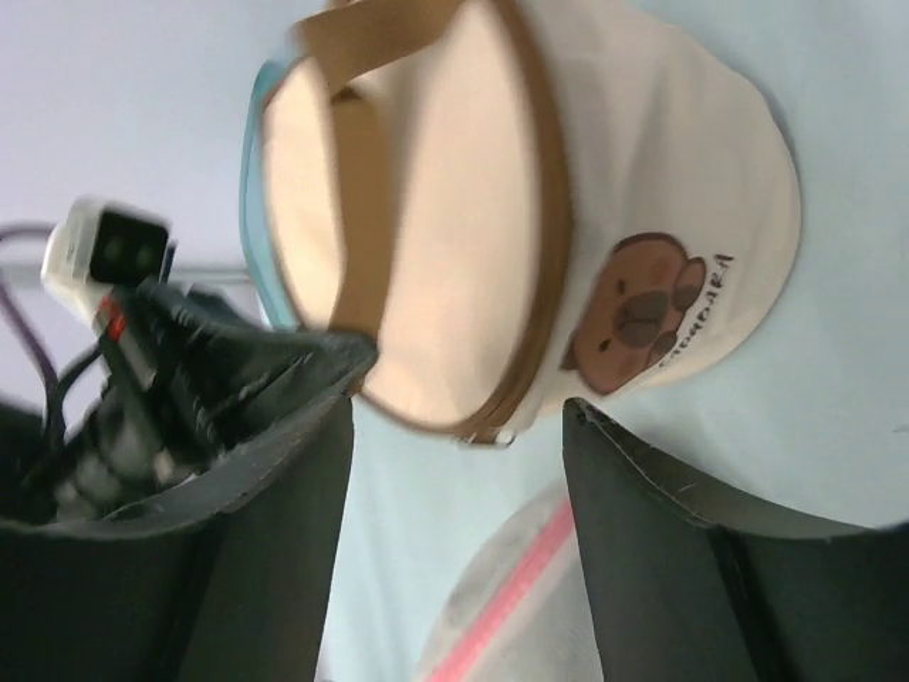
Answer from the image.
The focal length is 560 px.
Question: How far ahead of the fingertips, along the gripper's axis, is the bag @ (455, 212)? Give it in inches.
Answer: 2.7 inches

